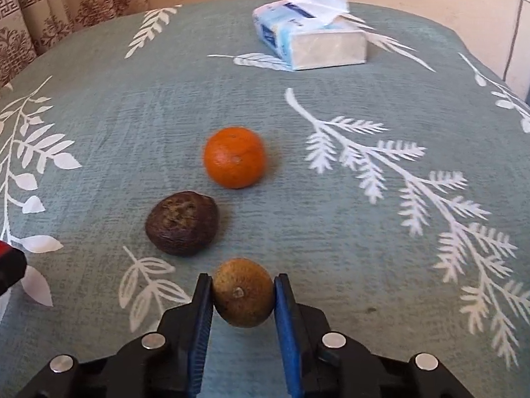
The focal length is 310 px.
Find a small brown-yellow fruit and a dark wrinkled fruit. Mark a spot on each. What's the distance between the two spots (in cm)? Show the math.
Small brown-yellow fruit: pixel (242, 298), depth ≈ 10.9 cm
Dark wrinkled fruit: pixel (182, 222), depth ≈ 15.6 cm
Offset in the image plane ≈ 4.0 cm
Depth offset = 15.6 - 10.9 = 4.7 cm
Total distance = sqrt(offset in the image plane^2 + depth offset^2) = sqrt(4.0^2 + 4.7^2) = 6.2 cm
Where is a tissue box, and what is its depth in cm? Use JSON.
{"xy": [308, 37], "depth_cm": 26.5}
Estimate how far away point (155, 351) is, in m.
0.070
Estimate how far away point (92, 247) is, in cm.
17.4
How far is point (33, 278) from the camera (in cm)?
16.2
